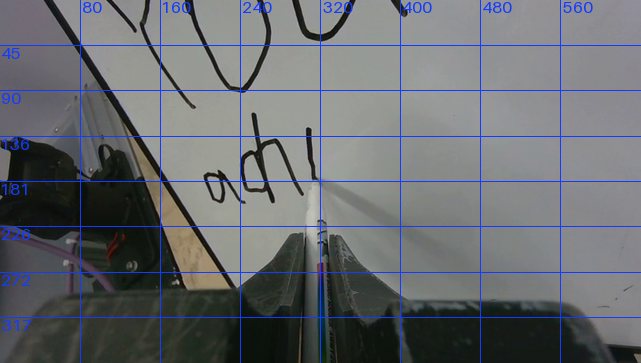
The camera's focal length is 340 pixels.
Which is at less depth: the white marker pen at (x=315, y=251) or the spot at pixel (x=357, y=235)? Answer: the white marker pen at (x=315, y=251)
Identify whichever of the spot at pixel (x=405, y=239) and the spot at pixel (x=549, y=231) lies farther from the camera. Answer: the spot at pixel (x=405, y=239)
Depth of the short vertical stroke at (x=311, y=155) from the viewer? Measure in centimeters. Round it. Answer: approximately 19cm
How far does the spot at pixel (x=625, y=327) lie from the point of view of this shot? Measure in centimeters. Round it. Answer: approximately 17cm
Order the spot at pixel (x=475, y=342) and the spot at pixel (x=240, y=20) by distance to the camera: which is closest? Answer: the spot at pixel (x=475, y=342)
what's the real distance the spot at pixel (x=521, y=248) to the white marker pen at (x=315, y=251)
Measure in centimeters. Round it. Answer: approximately 11cm
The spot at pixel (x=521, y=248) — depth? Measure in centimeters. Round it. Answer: approximately 17cm
